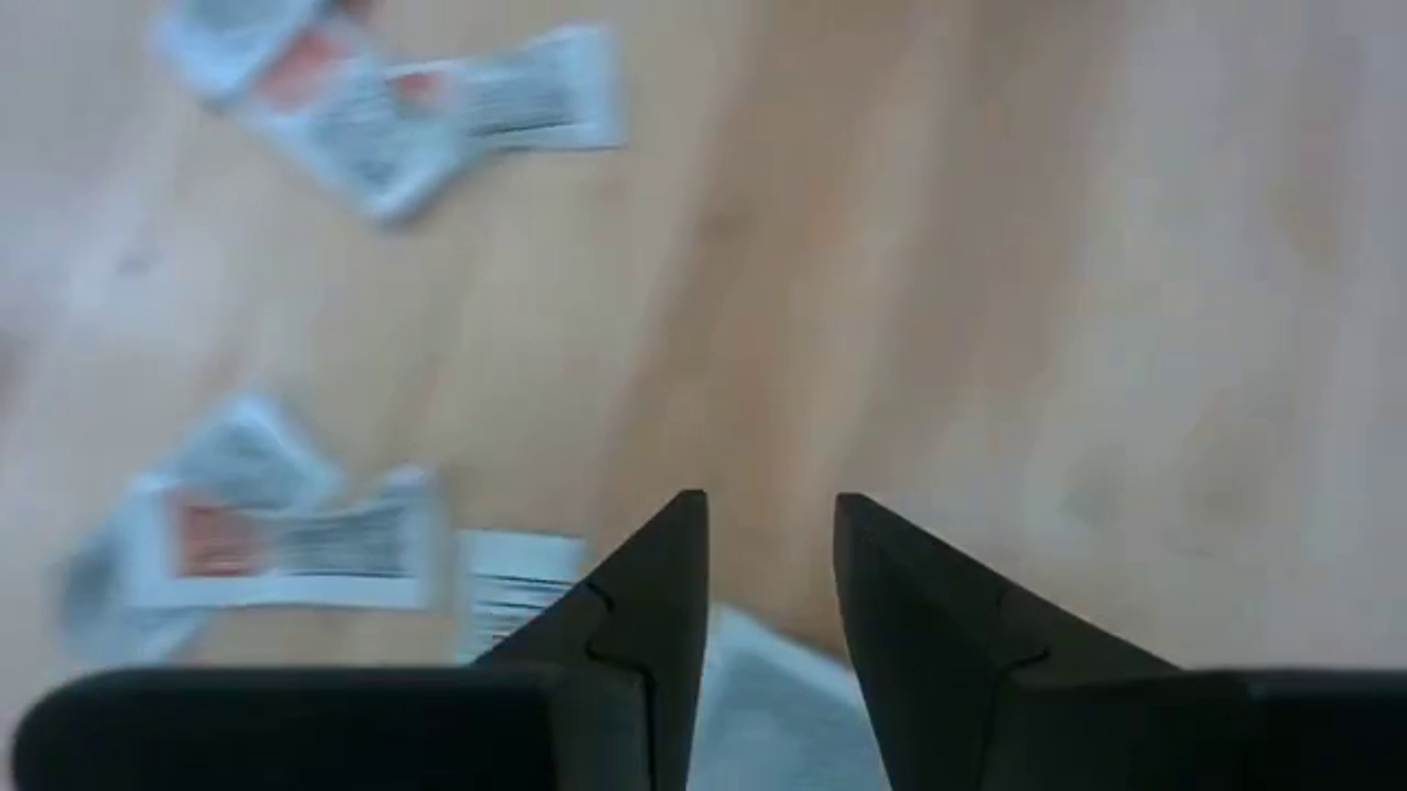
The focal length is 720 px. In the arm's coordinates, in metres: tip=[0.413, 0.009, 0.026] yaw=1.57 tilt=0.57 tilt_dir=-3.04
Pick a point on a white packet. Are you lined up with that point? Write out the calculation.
White packet: pixel (212, 556)
Spot straight below the gripper: (768, 525)
Offset right in the picture: about -0.116 m
Offset up in the picture: about -0.007 m
Picture right, in the arm's axes = (cos(yaw), sin(yaw)) = (cos(1.57), sin(1.57)) = (0.001, 1.000)
Picture up, in the arm's axes = (-sin(yaw), cos(yaw)) = (-1.000, 0.001)
Move = offset right * picture right + offset up * picture up = -0.116 * (0.001, 1.000) + (-0.007) * (-1.000, 0.001) = (0.007, -0.116) m
Goal = tip + move = (0.413, 0.009) + (0.007, -0.116) = (0.420, -0.107) m
Distance to move = sqrt(0.007^2 + (-0.116)^2) = 0.116 m
Lined up (within 0.02 m)? 0.116 >= 0.02, so no
